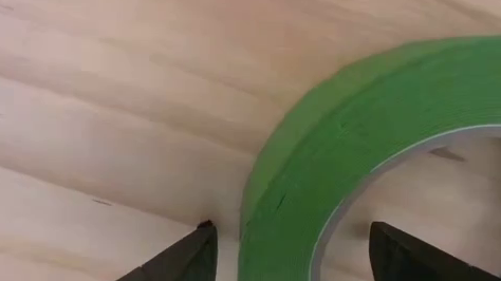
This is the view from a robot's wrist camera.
<question>Move the jaws to point at the tape at <434, 92>: how far each way in meters? Just the number. Use signs: + is right and down.</question>
<answer>0.024, -0.048</answer>
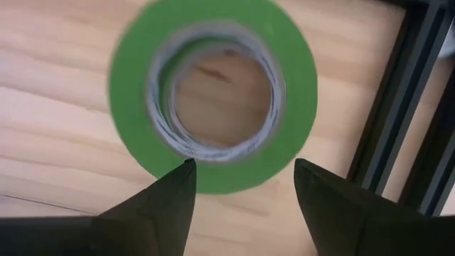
<question>Move the jaws to point at the black frame rail at <429, 17>: how far each way in meters? Just the number. Count right and down as positive.</question>
<answer>0.132, -0.073</answer>
